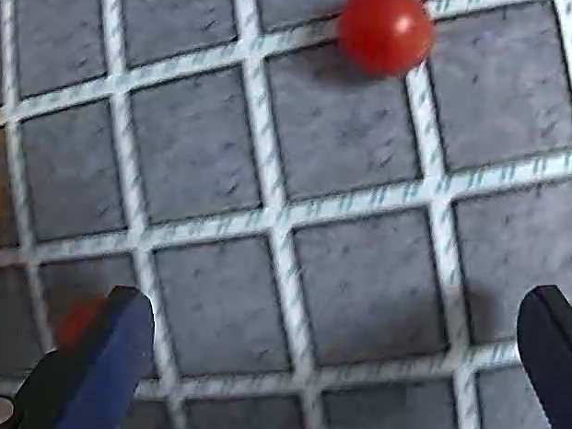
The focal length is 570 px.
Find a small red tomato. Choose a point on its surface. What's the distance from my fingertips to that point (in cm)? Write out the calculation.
Where the fingertips would meet: pixel (340, 301), depth ~ 12.9 cm
Small red tomato: pixel (385, 27), depth ~ 12.1 cm
Forward = object depth - fingertip depth = 12.1 - 12.9 = -0.8 cm
Right of the fingertips ~ 1.0 cm
Down from the fingertips ~ -6.2 cm
Total distance = sqrt(forward**2 + right**2 + down**2) = sqrt((-0.8)**2 + 1.0**2 + (-6.2)**2) = 6.3 cm
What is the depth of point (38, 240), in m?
0.152
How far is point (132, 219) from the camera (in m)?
0.146
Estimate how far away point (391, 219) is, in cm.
13.5
